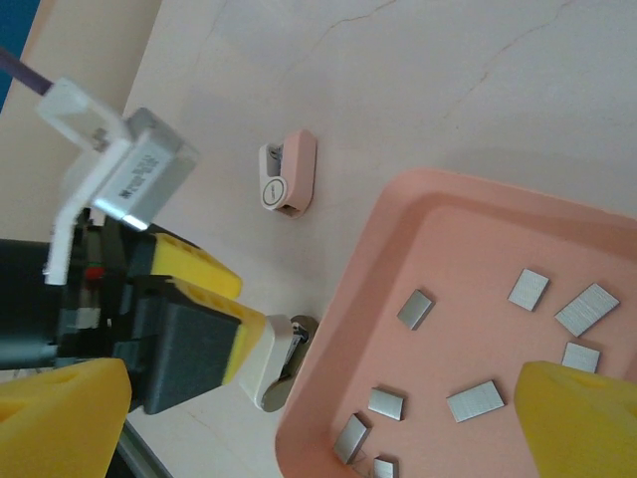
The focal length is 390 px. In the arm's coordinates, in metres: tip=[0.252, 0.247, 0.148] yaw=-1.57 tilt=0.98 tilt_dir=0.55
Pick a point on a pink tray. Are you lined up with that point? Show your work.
Pink tray: at (452, 236)
Where the gripper would land if lowered straight down: (487, 374)
Error right in the image ≈ -0.010 m
Error up in the image ≈ 0.074 m
Image right, in the arm's axes = (cos(yaw), sin(yaw)) = (cos(-1.57), sin(-1.57)) = (0.001, -1.000)
Image up, in the arm's axes = (-sin(yaw), cos(yaw)) = (1.000, 0.001)
Move = error right × image right + error up × image up = -0.010 × (0.001, -1.000) + 0.074 × (1.000, 0.001) = (0.074, 0.010) m
New position = tip + move = (0.252, 0.247) + (0.074, 0.010) = (0.326, 0.257) m
Length of the move = √(0.074² + 0.010²) = 0.075 m
Lined up (within 0.02 m)? 0.075 ≥ 0.02, so no
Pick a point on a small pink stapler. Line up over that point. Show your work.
Small pink stapler: at (286, 164)
Where the gripper would land if lowered straight down: (487, 374)
Error right in the image ≈ -0.120 m
Error up in the image ≈ 0.148 m
Image right, in the arm's axes = (cos(yaw), sin(yaw)) = (cos(-1.57), sin(-1.57)) = (0.001, -1.000)
Image up, in the arm's axes = (-sin(yaw), cos(yaw)) = (1.000, 0.001)
Move = error right × image right + error up × image up = -0.120 × (0.001, -1.000) + 0.148 × (1.000, 0.001) = (0.148, 0.120) m
New position = tip + move = (0.252, 0.247) + (0.148, 0.120) = (0.400, 0.367) m
Length of the move = √(0.148² + 0.120²) = 0.191 m
Lined up to begin with (within 0.02 m)? 0.191 ≥ 0.02, so no
